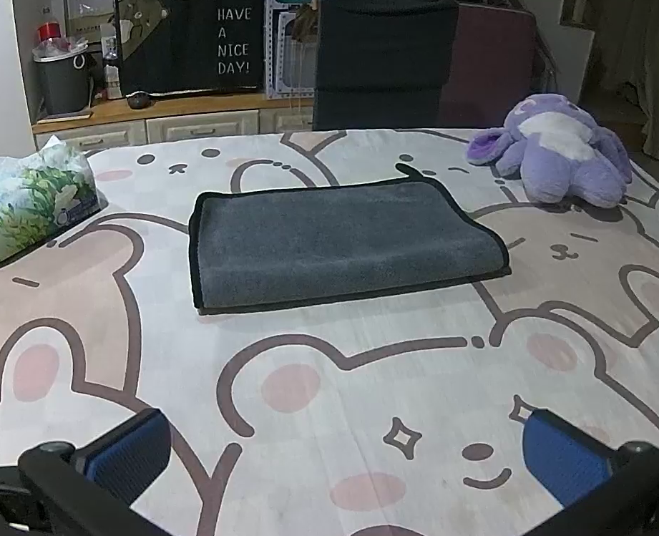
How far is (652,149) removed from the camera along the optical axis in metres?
2.679

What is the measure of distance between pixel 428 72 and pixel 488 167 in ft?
2.592

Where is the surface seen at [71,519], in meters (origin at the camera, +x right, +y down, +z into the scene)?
(-0.041, 0.039, 0.071)

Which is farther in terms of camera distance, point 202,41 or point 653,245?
point 202,41

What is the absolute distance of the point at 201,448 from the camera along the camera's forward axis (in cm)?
34.9

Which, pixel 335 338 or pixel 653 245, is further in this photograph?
pixel 653 245

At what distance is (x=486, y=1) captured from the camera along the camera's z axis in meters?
2.062

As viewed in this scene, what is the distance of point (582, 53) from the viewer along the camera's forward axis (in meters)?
2.314

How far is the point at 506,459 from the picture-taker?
0.353 m

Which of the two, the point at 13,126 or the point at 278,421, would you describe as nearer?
the point at 278,421

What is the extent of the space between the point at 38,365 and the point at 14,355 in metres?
0.029

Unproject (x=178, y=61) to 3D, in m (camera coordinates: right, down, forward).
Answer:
(-0.637, -0.872, 2.074)

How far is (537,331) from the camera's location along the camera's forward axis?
1.504ft

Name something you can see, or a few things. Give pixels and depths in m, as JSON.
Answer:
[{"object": "purple plush toy", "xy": [559, 161], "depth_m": 0.615}, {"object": "soft green-and-white tissue pack", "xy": [16, 211], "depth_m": 0.476}]

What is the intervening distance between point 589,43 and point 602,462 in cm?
276.6

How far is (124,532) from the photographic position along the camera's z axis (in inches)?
2.65

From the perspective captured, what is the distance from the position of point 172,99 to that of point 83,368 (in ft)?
6.572

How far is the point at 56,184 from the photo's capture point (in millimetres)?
507
